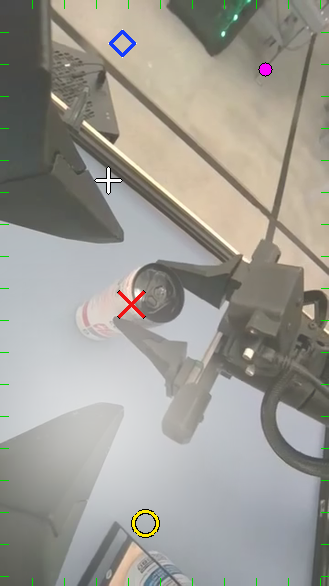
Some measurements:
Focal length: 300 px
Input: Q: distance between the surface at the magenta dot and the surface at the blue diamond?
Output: 1.48 m.
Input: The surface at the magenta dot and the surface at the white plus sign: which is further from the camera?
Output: The surface at the magenta dot.
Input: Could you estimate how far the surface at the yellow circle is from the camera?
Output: 0.36 m.
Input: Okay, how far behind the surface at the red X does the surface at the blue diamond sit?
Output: 1.48 m.
